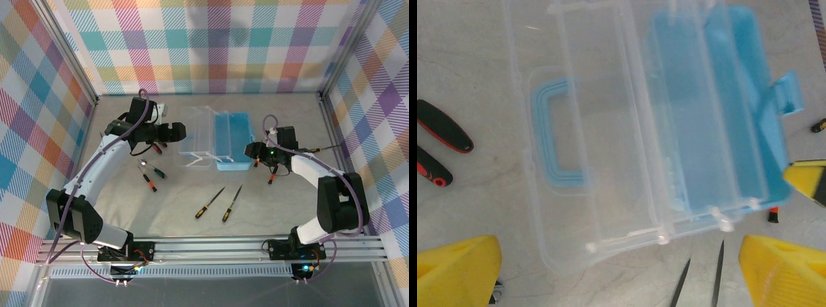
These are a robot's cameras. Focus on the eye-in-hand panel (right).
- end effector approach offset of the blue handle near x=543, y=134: 20.9 cm.
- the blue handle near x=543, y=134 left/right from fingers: Left 8.9 cm.
